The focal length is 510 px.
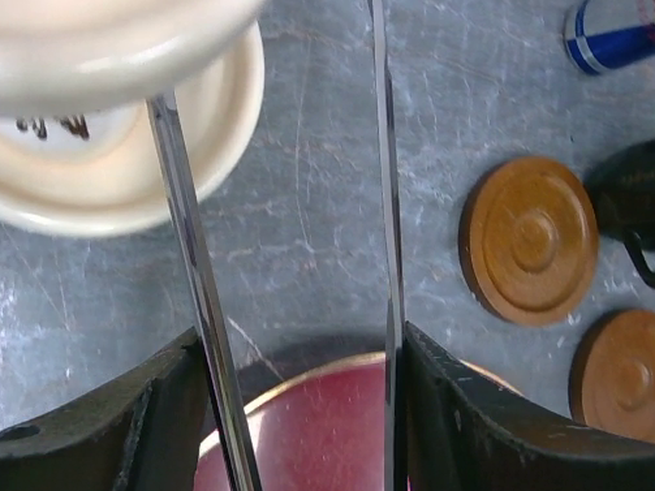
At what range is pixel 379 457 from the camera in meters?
0.287

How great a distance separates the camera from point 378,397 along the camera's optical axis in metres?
0.288

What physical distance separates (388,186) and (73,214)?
0.165m

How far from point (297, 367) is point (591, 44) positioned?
0.282 m

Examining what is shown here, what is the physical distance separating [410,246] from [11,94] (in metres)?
0.237

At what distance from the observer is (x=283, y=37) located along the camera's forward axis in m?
0.277

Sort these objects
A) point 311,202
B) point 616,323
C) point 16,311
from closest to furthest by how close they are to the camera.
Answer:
1. point 16,311
2. point 311,202
3. point 616,323

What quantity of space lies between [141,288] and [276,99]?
0.396 feet

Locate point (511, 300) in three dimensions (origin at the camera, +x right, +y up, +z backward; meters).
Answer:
(0.115, -0.035, -0.323)

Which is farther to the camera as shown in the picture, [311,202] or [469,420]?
[311,202]

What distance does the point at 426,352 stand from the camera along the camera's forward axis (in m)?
0.119

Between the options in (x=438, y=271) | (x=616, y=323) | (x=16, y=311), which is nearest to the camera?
(x=16, y=311)

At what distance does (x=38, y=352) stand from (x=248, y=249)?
10.9cm

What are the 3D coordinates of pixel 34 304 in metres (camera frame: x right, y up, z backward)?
(-0.132, -0.026, -0.222)

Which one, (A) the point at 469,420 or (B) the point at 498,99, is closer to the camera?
(A) the point at 469,420

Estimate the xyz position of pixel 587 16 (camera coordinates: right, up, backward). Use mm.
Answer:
(169, 149, -343)

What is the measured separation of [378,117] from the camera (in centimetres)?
29.9

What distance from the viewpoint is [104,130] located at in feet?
0.700

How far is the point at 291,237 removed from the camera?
0.899 feet

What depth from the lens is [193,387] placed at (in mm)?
122

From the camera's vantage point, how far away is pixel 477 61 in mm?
329

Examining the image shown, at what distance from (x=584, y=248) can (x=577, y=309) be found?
0.044 meters
